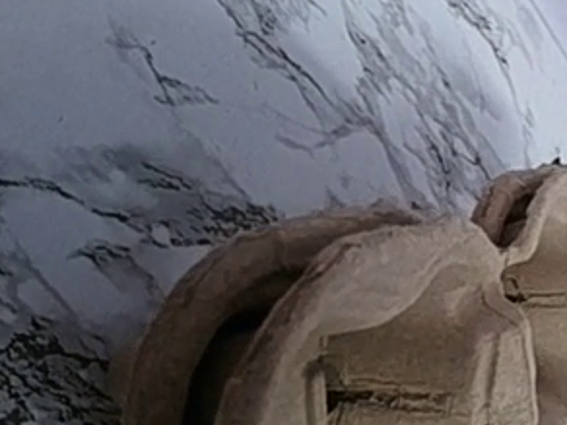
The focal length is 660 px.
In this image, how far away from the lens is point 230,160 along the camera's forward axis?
18.6 centimetres

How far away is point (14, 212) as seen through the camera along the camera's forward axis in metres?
0.14

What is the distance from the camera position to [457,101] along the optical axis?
0.899 feet

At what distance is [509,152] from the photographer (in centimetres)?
30.1

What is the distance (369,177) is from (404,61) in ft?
0.19

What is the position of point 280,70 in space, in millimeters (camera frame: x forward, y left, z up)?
(205, 1, 45)

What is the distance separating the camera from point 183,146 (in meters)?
0.18

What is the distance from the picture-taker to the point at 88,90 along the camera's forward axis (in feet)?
0.52

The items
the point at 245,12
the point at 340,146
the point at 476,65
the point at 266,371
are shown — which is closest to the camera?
the point at 266,371

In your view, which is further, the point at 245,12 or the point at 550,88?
the point at 550,88

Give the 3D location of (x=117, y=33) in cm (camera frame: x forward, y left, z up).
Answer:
(16.7, 4.3, 4.8)

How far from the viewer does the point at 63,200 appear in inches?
5.93

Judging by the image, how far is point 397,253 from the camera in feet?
0.36

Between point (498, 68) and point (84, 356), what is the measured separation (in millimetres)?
244

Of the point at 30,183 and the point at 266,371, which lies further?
the point at 30,183

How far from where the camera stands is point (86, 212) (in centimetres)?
15.4

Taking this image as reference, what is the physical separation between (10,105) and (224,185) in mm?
64

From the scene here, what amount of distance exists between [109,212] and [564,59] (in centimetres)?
31.7

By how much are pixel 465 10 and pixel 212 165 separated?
173mm

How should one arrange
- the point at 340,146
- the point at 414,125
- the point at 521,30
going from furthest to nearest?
the point at 521,30 → the point at 414,125 → the point at 340,146

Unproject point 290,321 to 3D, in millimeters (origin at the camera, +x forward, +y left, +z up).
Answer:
(92, -1, -15)

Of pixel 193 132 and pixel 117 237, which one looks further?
pixel 193 132
